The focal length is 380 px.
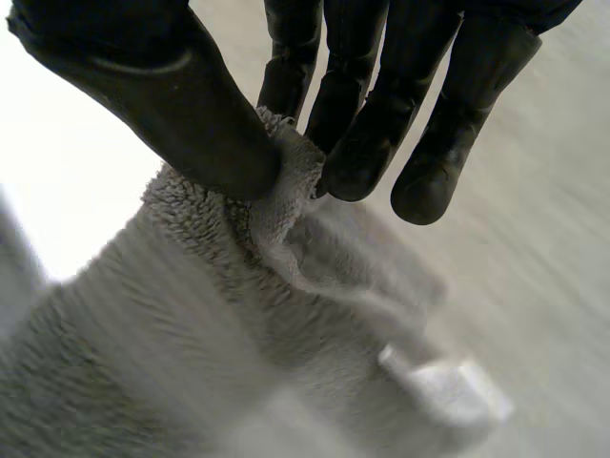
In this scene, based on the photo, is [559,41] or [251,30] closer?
[559,41]

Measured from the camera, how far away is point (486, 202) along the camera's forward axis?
1.710ft

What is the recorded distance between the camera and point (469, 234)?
0.532 m

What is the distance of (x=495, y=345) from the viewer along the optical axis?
0.520 m

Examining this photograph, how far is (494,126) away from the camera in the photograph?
515mm

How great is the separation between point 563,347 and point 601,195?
0.201 meters

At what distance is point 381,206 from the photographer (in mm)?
582

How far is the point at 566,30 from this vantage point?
1.569 feet

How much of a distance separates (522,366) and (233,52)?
69.4 centimetres

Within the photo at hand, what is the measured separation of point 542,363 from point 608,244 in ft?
0.570

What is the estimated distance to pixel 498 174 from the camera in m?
0.515

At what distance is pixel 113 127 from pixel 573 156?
2.059 ft

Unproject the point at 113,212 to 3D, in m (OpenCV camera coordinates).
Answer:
(-0.222, -0.016, 0.442)

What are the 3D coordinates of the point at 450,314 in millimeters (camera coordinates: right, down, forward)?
(216, 129, 544)

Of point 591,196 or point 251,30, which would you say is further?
point 251,30

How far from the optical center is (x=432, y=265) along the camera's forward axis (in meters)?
0.554
